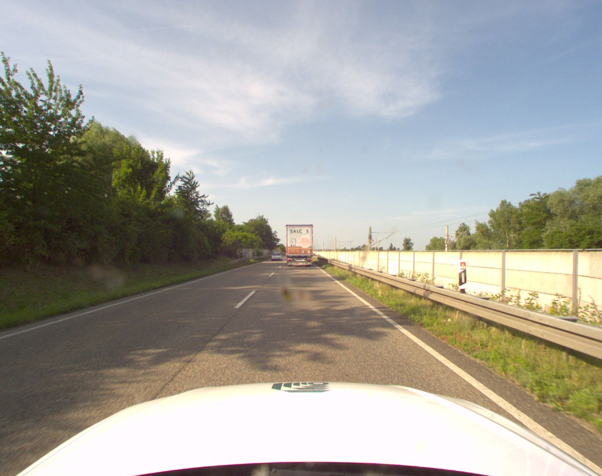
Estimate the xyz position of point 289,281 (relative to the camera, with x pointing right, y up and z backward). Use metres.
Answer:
(-0.66, -2.25, -18.22)

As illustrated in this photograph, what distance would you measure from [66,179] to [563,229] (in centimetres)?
6444

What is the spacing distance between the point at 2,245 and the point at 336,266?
2101cm

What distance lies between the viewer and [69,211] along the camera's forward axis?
17362 millimetres

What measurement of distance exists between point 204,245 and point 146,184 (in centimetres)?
1182

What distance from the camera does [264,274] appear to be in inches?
914

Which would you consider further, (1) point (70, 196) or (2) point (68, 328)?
(1) point (70, 196)

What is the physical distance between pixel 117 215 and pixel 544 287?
23008mm

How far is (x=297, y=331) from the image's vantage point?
21.8 feet

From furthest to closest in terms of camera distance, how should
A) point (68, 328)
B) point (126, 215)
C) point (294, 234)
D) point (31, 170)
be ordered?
point (294, 234) > point (126, 215) > point (31, 170) > point (68, 328)

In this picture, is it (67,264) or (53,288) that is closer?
(53,288)

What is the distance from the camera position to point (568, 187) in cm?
5834

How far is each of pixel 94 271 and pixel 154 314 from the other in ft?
36.4

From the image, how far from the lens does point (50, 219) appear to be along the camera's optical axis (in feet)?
49.4

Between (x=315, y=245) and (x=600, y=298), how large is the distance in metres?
21.8

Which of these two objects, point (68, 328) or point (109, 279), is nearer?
point (68, 328)

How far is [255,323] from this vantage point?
7445 mm

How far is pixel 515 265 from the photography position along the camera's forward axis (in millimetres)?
19268

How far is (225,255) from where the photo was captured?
5169 cm

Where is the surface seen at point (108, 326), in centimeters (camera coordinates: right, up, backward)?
(-399, -182, -706)

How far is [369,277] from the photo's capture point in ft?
53.5

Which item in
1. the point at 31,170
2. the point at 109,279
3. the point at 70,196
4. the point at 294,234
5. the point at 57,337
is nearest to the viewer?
the point at 57,337

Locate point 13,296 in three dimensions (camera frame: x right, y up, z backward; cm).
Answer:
(-889, -179, -1052)
